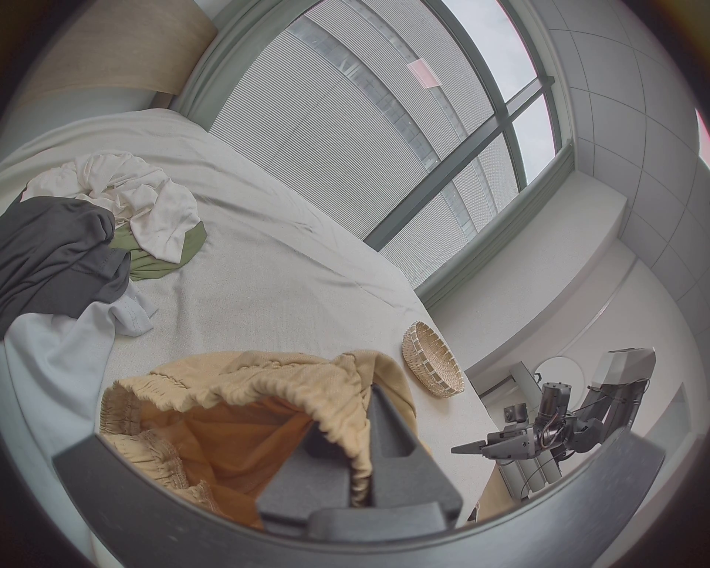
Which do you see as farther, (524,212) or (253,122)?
(524,212)

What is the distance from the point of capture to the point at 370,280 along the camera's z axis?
0.83m

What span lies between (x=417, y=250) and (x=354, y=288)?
1157mm

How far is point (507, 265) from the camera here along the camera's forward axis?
1.63m

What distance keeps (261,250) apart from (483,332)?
1967 millimetres

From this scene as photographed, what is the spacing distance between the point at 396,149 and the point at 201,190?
1205mm

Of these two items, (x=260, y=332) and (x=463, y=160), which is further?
(x=463, y=160)

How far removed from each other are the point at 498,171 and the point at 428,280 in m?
1.22

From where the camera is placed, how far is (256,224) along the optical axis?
0.46 m

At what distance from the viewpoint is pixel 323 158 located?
3.372 ft

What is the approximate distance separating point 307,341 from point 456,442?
50.5 centimetres

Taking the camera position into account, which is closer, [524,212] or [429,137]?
[429,137]

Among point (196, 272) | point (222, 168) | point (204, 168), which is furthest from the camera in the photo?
point (222, 168)

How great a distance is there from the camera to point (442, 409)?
478mm

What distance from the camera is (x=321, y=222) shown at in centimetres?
92.3

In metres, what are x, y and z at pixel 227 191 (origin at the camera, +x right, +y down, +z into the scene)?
(-0.359, -0.263, 0.449)

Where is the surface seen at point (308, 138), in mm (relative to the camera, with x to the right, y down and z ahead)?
(-265, -842, 922)

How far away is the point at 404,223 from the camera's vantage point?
1.39 m

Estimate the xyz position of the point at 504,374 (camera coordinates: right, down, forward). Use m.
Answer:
(1.739, 1.042, 1.723)

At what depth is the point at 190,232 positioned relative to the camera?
267 millimetres

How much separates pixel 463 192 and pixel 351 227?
3.177 feet

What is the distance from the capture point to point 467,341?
5.525 feet

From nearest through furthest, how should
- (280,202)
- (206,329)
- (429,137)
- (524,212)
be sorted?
(206,329)
(280,202)
(429,137)
(524,212)
